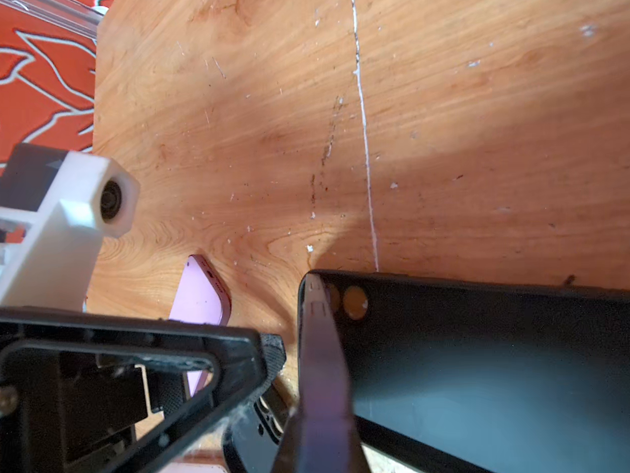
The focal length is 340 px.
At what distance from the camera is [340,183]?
0.18 m

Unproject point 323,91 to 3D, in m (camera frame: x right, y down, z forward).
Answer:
(0.005, -0.079, 0.198)

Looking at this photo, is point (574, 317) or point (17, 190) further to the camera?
point (17, 190)

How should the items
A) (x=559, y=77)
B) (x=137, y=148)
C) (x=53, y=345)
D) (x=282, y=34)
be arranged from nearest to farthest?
1. (x=53, y=345)
2. (x=559, y=77)
3. (x=282, y=34)
4. (x=137, y=148)

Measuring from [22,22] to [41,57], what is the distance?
0.161 feet

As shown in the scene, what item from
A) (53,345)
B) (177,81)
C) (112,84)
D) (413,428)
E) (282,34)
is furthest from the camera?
(112,84)

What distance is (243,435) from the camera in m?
0.23

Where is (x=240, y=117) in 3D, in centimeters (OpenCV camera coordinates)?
(-5.6, -8.4, 25.7)

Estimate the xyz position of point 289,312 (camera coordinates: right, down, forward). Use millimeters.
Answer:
(-16, 44, 209)

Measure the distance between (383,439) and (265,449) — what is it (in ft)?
0.31

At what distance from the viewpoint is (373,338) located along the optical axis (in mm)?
163

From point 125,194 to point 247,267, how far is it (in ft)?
0.31

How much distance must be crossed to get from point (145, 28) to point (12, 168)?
33.9cm

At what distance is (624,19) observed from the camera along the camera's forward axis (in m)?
0.10

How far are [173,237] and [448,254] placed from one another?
0.27 metres

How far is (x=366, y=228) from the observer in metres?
0.17

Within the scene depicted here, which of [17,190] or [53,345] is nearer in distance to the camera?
[53,345]

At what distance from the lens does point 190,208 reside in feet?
1.02

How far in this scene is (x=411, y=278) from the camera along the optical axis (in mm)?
149

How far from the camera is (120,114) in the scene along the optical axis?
46.4cm

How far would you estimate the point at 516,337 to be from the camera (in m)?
0.12

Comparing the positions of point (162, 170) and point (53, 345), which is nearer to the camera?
point (53, 345)

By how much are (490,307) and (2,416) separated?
151 millimetres
